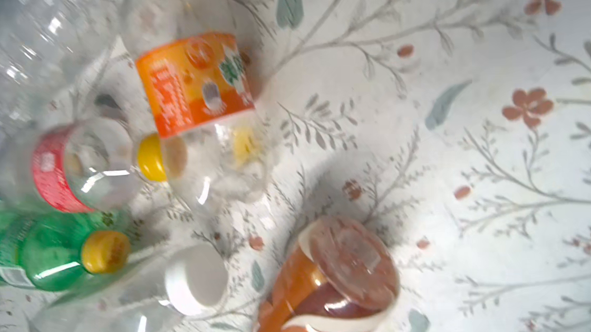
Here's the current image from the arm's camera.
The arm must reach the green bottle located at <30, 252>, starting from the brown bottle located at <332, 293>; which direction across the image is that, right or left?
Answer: left
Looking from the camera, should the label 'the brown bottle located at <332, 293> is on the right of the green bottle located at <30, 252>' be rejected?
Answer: no
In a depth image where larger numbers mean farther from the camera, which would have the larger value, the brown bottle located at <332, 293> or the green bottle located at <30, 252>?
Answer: the green bottle
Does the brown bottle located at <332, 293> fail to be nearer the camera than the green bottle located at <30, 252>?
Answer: no
